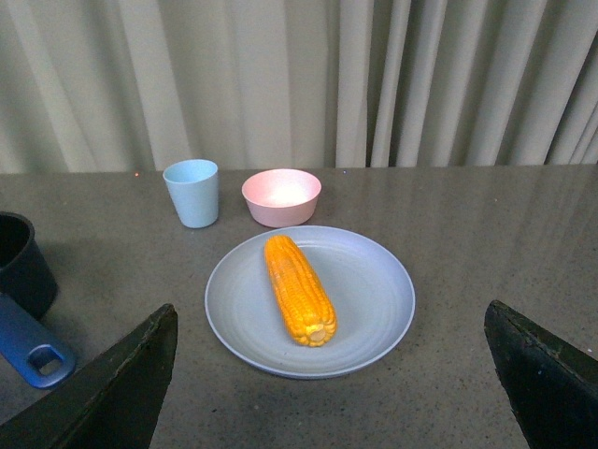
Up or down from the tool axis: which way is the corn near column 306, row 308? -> Move down.
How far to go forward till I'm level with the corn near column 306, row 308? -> 191 millimeters ahead.
